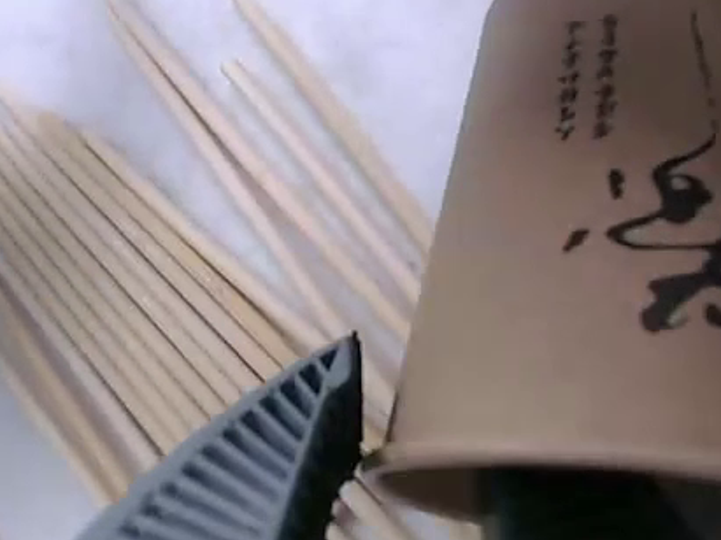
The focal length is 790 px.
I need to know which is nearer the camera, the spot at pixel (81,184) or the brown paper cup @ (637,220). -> The brown paper cup @ (637,220)
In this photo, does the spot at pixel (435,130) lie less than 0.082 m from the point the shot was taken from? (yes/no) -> No
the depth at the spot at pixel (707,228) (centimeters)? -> Approx. 9.4 cm
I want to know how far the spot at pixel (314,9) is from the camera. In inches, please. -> Approx. 8.6 in
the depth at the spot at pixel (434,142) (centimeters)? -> Approx. 19.6 cm
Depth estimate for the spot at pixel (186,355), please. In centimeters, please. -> Approx. 23.6 cm
